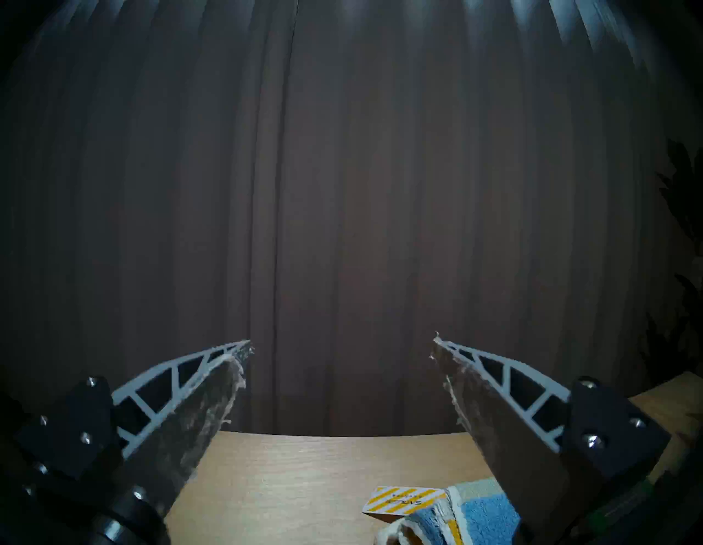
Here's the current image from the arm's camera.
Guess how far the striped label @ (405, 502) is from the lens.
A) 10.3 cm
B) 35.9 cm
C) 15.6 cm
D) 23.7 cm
D) 23.7 cm
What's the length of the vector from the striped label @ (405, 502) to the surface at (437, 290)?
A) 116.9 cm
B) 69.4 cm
B) 69.4 cm
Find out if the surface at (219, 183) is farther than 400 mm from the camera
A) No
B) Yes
B) Yes
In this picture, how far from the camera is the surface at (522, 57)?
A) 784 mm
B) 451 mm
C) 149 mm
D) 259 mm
A) 784 mm
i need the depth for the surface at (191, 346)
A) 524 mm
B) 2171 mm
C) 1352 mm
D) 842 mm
D) 842 mm
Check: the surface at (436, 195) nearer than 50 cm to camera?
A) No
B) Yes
A) No
